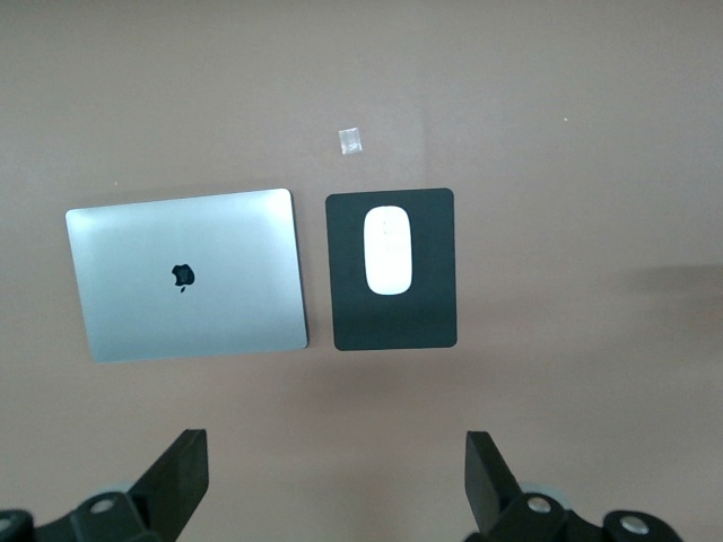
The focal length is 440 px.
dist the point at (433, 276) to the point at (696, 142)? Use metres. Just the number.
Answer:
0.357
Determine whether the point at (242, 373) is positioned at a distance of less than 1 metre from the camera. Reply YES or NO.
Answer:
YES
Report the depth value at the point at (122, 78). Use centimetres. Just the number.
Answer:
55.3
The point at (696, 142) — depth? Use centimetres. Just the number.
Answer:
52.8
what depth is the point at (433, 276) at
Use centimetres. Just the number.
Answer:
56.8
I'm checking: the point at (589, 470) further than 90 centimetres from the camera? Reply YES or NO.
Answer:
NO
